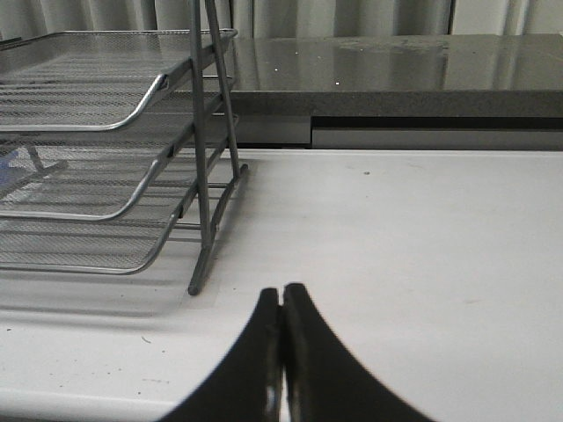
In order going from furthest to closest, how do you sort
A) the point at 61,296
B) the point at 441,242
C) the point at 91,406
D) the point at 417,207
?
the point at 417,207 > the point at 441,242 > the point at 61,296 > the point at 91,406

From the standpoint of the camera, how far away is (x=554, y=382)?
302 mm

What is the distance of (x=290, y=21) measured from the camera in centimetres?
124.5

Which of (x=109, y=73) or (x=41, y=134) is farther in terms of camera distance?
(x=109, y=73)

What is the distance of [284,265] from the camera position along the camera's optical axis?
0.431 m

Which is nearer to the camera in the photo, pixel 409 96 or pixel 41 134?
pixel 41 134

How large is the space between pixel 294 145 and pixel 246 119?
0.286 feet

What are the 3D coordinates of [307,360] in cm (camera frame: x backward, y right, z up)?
(-7.7, 0.5, -2.8)

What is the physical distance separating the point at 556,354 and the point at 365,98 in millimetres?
423

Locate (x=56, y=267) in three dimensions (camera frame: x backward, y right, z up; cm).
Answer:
(-36.2, -18.4, -5.5)

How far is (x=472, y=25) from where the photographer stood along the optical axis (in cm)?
112.4

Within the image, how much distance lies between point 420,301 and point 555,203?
10.52 inches

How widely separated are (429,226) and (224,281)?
0.778 feet

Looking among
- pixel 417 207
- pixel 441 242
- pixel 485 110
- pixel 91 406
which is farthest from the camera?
pixel 485 110

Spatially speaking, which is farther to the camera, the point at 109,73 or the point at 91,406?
the point at 109,73

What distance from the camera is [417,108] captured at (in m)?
0.642

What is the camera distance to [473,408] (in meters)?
0.287

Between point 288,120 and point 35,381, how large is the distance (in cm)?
48.1

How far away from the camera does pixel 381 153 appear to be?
67.4cm

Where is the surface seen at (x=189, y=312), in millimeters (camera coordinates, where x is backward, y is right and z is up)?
(-375, -77, -96)

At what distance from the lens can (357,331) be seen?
35.0 cm

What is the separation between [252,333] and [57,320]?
346mm

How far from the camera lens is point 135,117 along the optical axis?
0.318 metres
